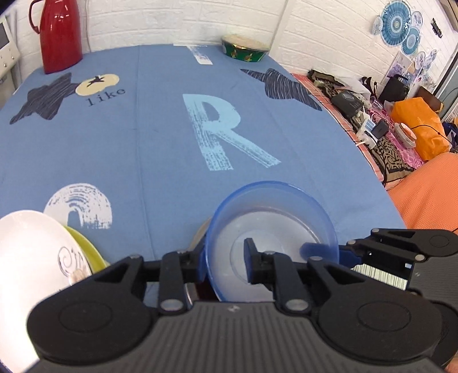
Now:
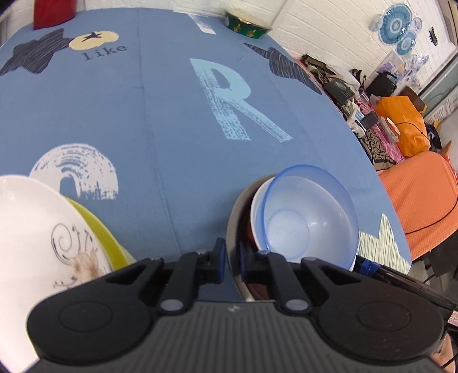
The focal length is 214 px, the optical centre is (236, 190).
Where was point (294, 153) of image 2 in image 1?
[280, 177]
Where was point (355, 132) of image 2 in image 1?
[366, 144]
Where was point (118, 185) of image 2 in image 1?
[112, 217]
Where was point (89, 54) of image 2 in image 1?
[93, 99]
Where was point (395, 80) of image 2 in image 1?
[406, 82]
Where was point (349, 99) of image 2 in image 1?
[360, 110]
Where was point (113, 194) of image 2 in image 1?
[107, 224]
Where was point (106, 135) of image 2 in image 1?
[105, 175]
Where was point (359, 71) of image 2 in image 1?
[369, 78]
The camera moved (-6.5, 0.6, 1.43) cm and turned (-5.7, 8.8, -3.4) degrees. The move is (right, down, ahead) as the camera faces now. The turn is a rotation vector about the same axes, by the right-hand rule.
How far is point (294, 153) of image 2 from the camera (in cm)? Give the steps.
Same point in image 1: (280, 177)
Lens distortion: small
Without the rotation = (280, 177) rotated by (5.7, -8.8, 3.4) degrees = (248, 158)
Disparity in x = 248 - 294 = -46 px
Pixels from centre = 248 - 236 = 12 px
Depth = (focal length · move right - pixels from centre · move ahead) / disparity = (214 · (-6.5) - 12 · 1.43) / (-46) = (-1391 - 17.16) / (-46) = -1408.16 / (-46) = 30.6 cm
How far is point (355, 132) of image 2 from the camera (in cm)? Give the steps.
Same point in image 1: (366, 144)
Lens distortion: too large to triangulate
Depth ≈ 66.0 cm
